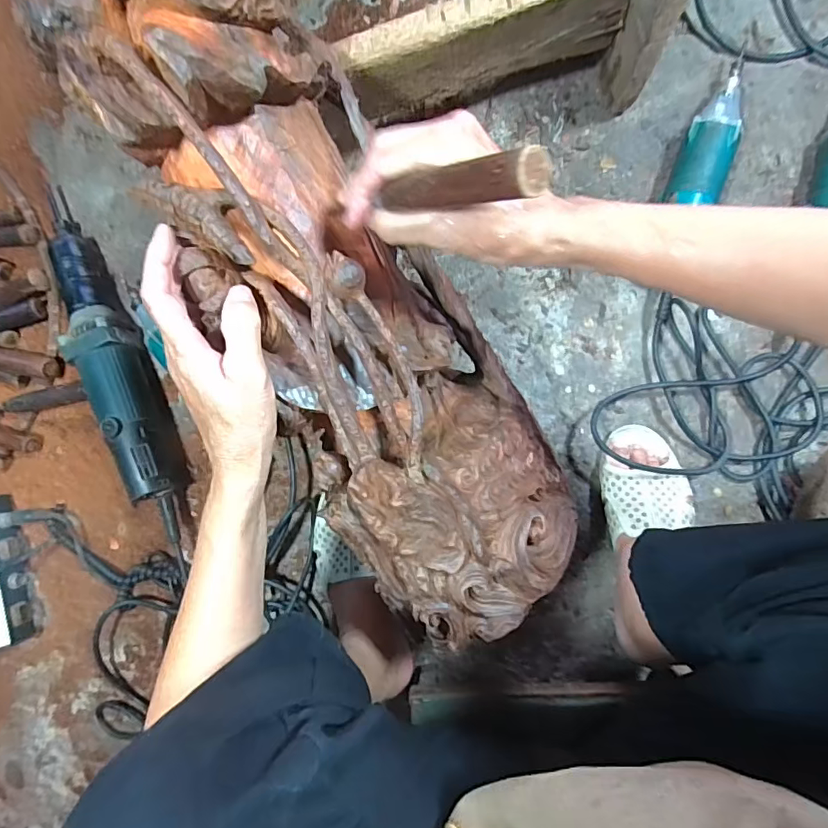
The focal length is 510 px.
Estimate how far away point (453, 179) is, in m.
0.257
